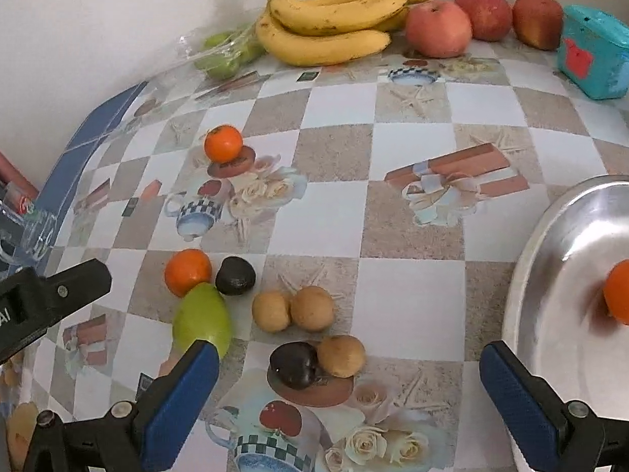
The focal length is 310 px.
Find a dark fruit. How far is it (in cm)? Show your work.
Pixel: (237, 275)
Edges: (228, 295), (244, 259)
Size in pixels = √((244 − 228)² + (295 − 259)²) = 39 px
Actual size ≈ 2.6 cm
Distance from the camera = focal length × actual size ÷ size in pixels = 310 × 2.6 ÷ 39 = 20.7 cm
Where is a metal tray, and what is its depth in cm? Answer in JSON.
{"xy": [558, 325], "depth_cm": 15.2}
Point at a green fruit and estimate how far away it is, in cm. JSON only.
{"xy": [202, 316], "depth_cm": 16.8}
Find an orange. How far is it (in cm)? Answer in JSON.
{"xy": [189, 268], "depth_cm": 19.2}
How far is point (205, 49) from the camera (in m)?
0.383
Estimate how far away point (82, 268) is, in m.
0.109
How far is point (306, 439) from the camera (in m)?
0.156
